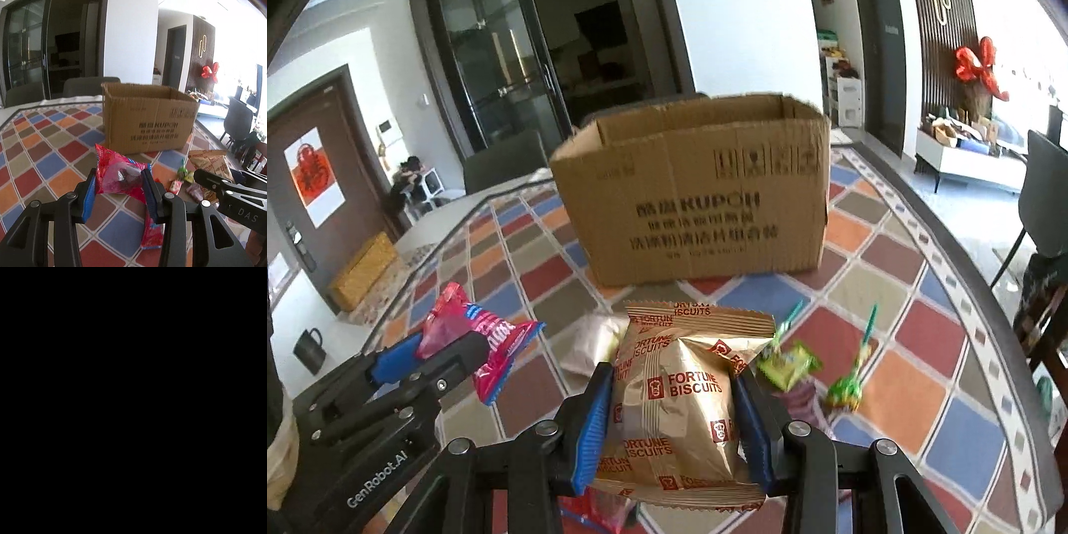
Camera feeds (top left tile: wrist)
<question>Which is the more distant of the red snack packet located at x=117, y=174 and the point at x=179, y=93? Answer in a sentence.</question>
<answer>The point at x=179, y=93 is farther.</answer>
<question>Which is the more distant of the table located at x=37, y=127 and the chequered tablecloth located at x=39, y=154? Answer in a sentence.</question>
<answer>The table is farther.</answer>
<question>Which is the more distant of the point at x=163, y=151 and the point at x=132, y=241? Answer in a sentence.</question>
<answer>The point at x=163, y=151 is farther.</answer>
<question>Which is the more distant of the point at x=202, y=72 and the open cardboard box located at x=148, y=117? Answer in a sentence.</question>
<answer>The point at x=202, y=72 is farther.</answer>
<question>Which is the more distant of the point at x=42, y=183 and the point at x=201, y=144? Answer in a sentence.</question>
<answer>The point at x=201, y=144 is farther.</answer>
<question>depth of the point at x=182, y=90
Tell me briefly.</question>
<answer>Roughly 2.558 m.</answer>
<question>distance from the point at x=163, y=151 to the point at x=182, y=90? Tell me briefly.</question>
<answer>Roughly 2.631 m in a straight line.</answer>
